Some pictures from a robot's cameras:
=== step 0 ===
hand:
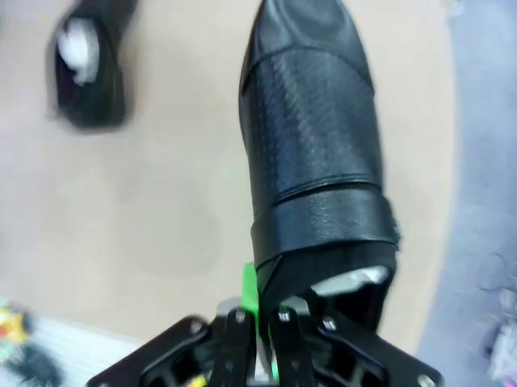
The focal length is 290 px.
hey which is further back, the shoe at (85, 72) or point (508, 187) point (508, 187)
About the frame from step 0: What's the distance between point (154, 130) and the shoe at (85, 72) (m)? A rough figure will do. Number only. 0.10
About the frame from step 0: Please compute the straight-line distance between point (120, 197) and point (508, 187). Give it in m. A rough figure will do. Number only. 1.72
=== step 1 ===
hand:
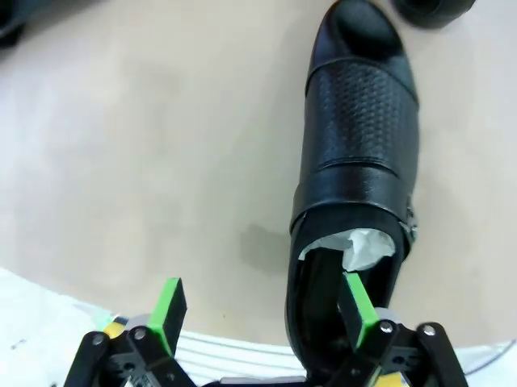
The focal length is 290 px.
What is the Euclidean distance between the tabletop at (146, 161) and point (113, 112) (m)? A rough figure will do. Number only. 0.07
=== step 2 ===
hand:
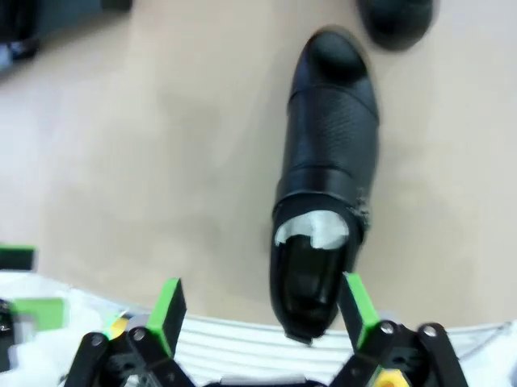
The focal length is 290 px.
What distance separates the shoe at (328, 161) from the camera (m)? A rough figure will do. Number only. 0.21
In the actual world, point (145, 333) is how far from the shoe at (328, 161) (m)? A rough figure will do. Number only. 0.17
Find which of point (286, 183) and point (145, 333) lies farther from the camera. point (286, 183)
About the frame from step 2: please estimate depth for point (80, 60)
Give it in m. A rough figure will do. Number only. 0.33
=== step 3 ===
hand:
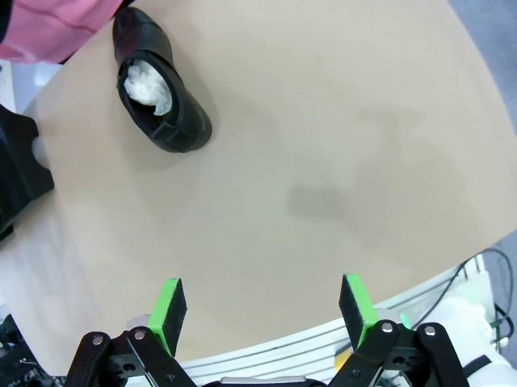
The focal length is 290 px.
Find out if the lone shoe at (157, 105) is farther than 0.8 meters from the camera no
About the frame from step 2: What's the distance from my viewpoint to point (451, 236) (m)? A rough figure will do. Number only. 0.26
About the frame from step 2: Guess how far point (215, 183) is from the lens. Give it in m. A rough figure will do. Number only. 0.31
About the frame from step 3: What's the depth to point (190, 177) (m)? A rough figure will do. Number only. 0.40
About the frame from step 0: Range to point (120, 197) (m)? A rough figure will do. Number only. 0.33
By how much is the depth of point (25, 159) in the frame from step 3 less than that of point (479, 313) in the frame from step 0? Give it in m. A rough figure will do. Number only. 0.87
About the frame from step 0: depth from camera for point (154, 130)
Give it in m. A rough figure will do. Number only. 0.31
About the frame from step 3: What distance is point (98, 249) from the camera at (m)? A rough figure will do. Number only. 0.46
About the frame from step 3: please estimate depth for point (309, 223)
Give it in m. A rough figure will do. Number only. 0.37
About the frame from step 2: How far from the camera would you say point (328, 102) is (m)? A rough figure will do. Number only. 0.22
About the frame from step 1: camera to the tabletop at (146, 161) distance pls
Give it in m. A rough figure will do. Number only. 0.26
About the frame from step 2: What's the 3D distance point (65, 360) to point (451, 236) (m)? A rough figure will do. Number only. 0.69
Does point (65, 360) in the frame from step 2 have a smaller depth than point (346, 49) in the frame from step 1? no
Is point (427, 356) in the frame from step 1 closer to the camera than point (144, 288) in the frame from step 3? yes
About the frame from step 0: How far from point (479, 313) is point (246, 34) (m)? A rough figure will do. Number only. 1.85
